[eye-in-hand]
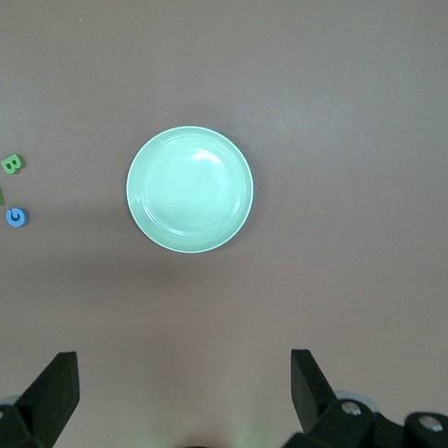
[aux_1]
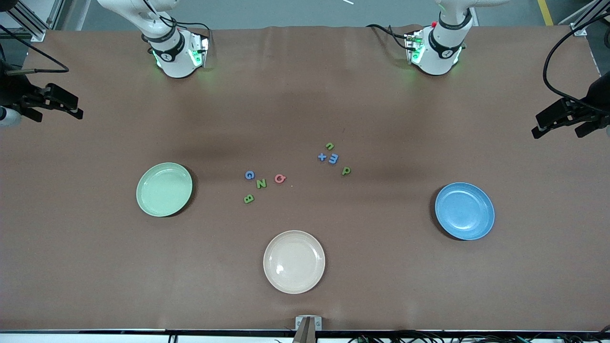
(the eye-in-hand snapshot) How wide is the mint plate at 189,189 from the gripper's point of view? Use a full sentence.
The physical width of the mint plate at 189,189 comes out to 19.9 cm.
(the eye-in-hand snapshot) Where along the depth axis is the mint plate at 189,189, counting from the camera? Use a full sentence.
The mint plate at 189,189 has a depth from the camera of 58.4 cm.
